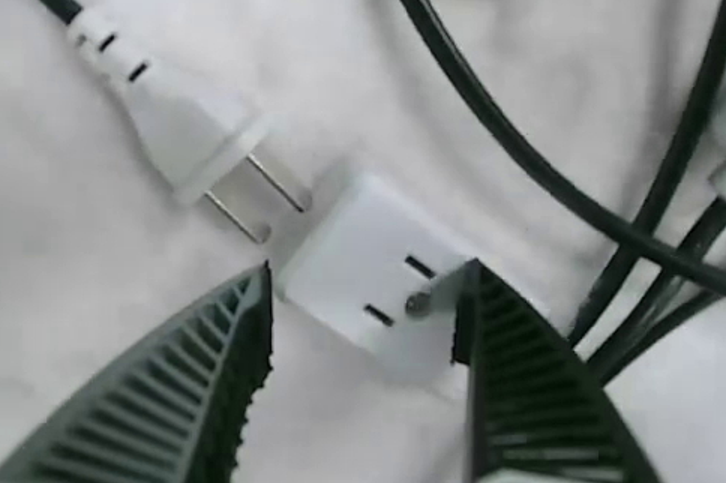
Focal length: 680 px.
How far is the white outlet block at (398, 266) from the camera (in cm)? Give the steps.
Physical size ≈ 2.8 cm
Endpoints: (348, 338), (432, 220)
Size in pixels = √((432 − 348)² + (338 − 220)²) = 145 px
Distance from the camera = focal length × physical size / size in pixels = 680 × 2.8 / 145 = 13.1 cm
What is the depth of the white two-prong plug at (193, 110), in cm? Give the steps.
Physical size ≈ 1.8 cm
Endpoints: (143, 146), (223, 90)
Size in pixels = √((223 − 143)² + (146 − 90)²) = 98 px
Distance from the camera = focal length × physical size / size in pixels = 680 × 1.8 / 98 = 12.5 cm
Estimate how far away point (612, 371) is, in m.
0.145
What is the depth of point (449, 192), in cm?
13.6
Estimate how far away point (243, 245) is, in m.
0.141
